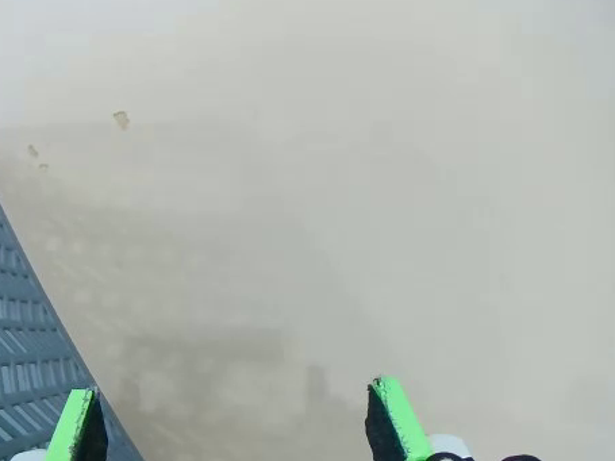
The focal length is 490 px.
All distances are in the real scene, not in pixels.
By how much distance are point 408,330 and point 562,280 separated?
0.096 metres

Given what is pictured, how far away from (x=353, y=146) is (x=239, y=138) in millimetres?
61

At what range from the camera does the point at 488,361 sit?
244 mm

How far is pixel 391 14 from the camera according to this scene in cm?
27.7

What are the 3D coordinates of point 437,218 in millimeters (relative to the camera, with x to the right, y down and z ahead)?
(69, -7, 256)

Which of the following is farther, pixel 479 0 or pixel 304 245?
pixel 479 0

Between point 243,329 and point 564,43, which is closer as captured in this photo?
point 243,329

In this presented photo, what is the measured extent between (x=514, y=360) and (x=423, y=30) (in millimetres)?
196

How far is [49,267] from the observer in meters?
0.246

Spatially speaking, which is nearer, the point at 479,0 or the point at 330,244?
the point at 330,244

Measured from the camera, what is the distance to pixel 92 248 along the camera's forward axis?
248 millimetres

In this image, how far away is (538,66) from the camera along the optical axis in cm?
27.6

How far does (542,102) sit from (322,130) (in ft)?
0.454

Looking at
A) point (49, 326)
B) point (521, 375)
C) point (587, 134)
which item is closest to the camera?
point (49, 326)

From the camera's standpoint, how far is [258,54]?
0.885ft

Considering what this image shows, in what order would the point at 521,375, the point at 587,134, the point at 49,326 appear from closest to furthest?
the point at 49,326 → the point at 521,375 → the point at 587,134

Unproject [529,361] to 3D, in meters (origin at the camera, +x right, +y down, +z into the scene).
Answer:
(0.122, 0.070, 0.244)

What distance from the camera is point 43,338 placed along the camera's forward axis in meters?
0.202

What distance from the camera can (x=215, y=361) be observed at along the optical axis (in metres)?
0.240

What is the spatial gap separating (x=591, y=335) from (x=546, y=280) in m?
0.045

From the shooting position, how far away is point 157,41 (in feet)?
0.885

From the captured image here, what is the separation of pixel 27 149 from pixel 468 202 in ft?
0.836

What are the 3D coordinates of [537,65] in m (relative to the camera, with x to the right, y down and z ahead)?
(0.146, -0.104, 0.276)
